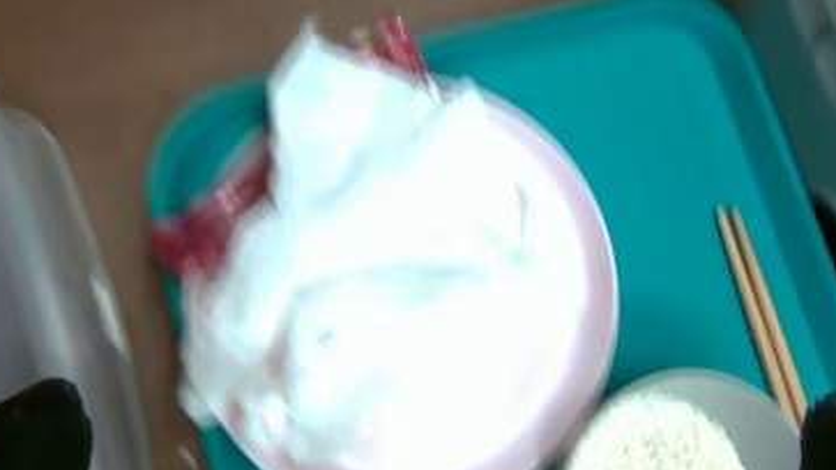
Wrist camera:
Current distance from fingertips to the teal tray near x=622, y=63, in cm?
31.5
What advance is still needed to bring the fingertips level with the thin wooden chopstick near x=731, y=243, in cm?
24.6
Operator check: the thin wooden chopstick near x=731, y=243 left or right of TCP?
right
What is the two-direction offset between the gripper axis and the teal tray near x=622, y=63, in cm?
8.9 to the right / 5.4 down
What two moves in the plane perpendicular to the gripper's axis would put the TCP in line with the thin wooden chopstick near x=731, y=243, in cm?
14.1 to the right / 13.1 down
